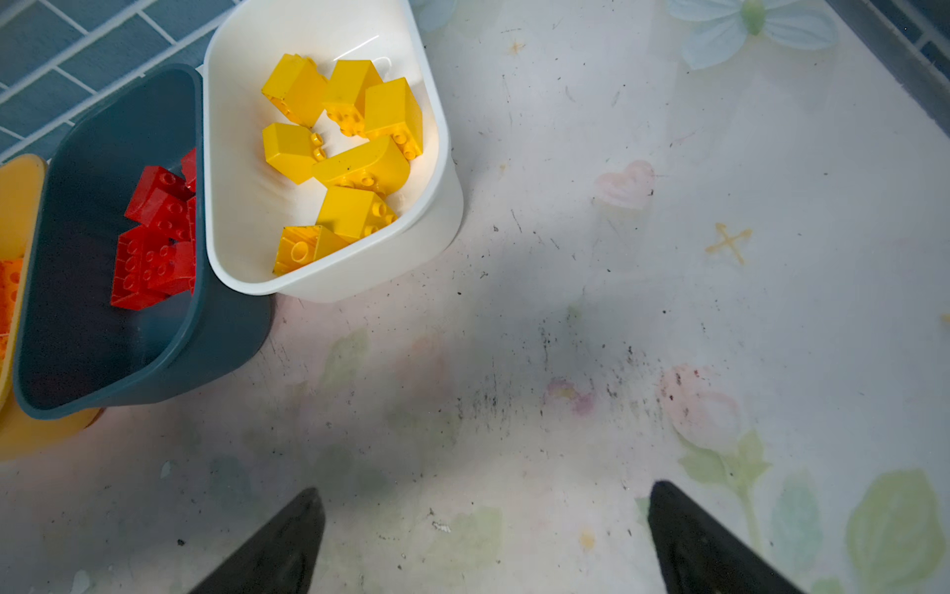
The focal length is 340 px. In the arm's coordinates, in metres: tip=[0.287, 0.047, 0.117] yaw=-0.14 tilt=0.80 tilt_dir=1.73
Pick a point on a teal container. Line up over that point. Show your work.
Teal container: at (97, 355)
Where the gripper would land: (533, 456)
Gap right in the image: about -0.339 m
Gap up in the image: about 0.065 m
Image right, in the arm's axes = (cos(yaw), sin(yaw)) = (cos(-0.14), sin(-0.14)) = (0.990, -0.140)
Image up, in the arm's axes = (-sin(yaw), cos(yaw)) = (0.140, 0.990)
Move = gap right * image right + gap up * image up = -0.339 * (0.990, -0.140) + 0.065 * (0.140, 0.990) = (-0.327, 0.112) m
Target = tip + move = (0.287, 0.047) + (-0.327, 0.112) = (-0.040, 0.159) m
Distance to move = sqrt((-0.327)^2 + 0.112^2) = 0.346 m
Lined up before moving (within 0.02 m)? 0.346 >= 0.02, so no
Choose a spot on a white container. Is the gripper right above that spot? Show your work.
White container: at (255, 203)
Where the gripper would land: (533, 456)
Gap right in the image: about -0.195 m
Gap up in the image: about 0.164 m
Image right, in the arm's axes = (cos(yaw), sin(yaw)) = (cos(-0.14), sin(-0.14)) = (0.990, -0.140)
Image up, in the arm's axes = (-sin(yaw), cos(yaw)) = (0.140, 0.990)
Move = gap right * image right + gap up * image up = -0.195 * (0.990, -0.140) + 0.164 * (0.140, 0.990) = (-0.170, 0.190) m
Target = tip + move = (0.287, 0.047) + (-0.170, 0.190) = (0.117, 0.237) m
Distance to move = sqrt((-0.170)^2 + 0.190^2) = 0.255 m
Lined up (within 0.02 m)? 0.255 >= 0.02, so no
